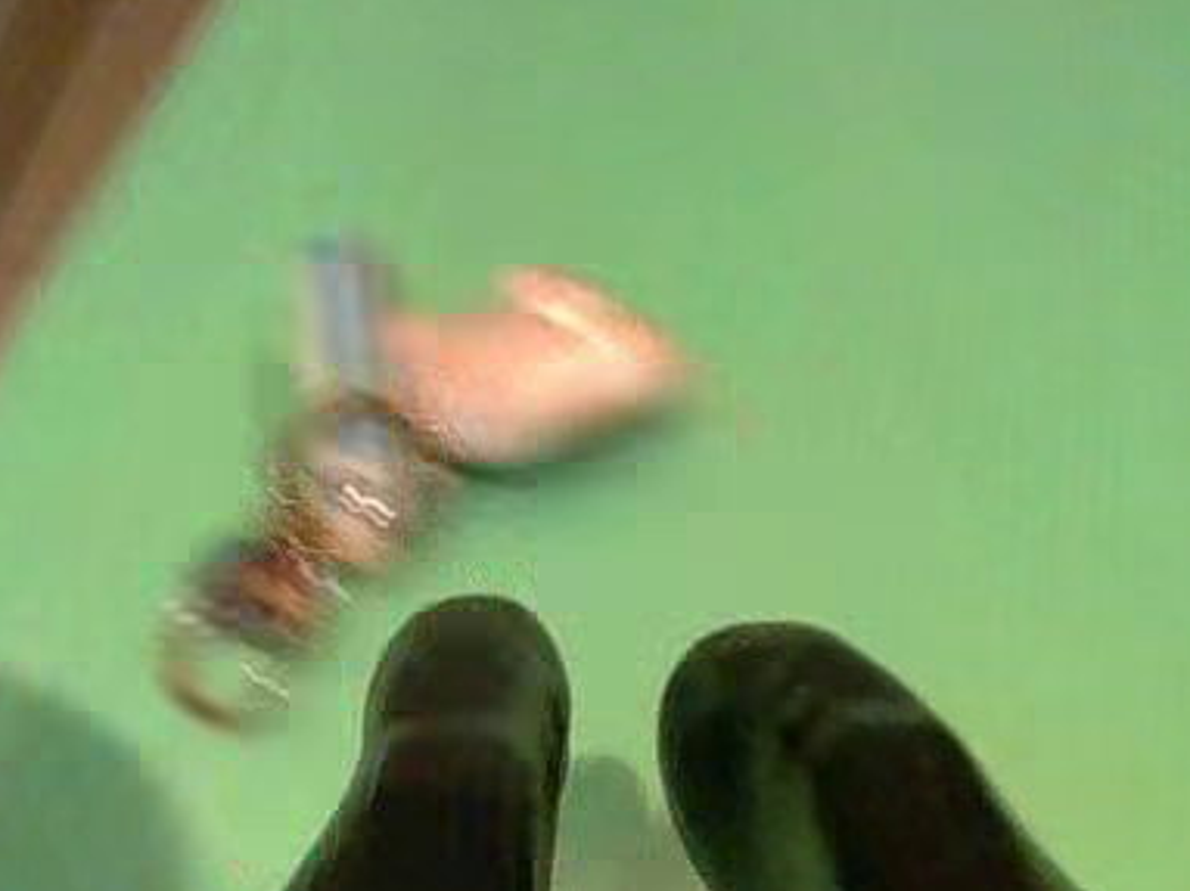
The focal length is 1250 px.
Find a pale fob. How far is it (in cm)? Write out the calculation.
Pixel: (514, 386)
Edge pixels: (406, 412), (644, 320)
Apparent span = √((644 - 406)² + (412 - 320)²) = 255 px
Actual span ≈ 3.9 cm
Depth = focal length × actual span / apparent span = 1250 × 3.9 / 255 = 19.1 cm
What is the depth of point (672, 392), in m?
0.209
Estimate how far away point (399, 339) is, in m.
0.203
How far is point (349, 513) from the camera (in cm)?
18.9
